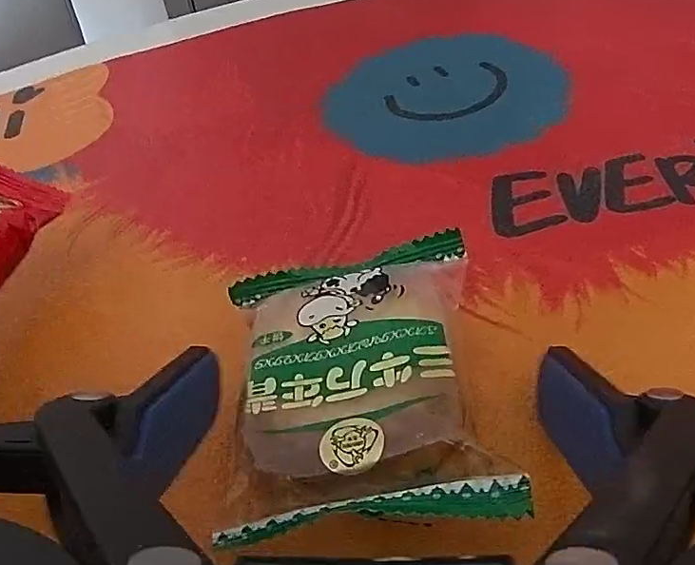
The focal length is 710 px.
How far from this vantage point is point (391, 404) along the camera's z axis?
137 millimetres

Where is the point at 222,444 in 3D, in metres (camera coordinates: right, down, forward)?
(-0.029, 0.038, 0.162)

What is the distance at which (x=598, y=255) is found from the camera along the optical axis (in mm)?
185

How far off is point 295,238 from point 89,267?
0.219ft

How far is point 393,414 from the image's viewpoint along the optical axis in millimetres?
135

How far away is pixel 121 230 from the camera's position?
0.742ft

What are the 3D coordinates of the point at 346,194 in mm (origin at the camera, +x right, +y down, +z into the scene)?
(0, -27, 220)

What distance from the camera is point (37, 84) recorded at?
1.049ft

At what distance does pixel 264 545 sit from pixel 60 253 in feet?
0.425

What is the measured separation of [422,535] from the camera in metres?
0.139

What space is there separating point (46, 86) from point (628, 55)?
267 millimetres

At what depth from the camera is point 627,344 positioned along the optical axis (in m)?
0.163

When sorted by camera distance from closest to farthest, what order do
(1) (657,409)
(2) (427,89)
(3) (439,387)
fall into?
(1) (657,409)
(3) (439,387)
(2) (427,89)

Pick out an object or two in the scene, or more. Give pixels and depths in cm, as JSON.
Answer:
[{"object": "green-wrapped snack", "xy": [356, 400], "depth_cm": 14.0}, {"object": "counter", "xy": [688, 324], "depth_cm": 16.3}]

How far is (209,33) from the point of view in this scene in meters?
0.323

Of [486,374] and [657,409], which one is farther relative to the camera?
[486,374]

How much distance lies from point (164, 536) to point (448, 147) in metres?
0.186

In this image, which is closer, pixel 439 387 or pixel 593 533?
pixel 593 533
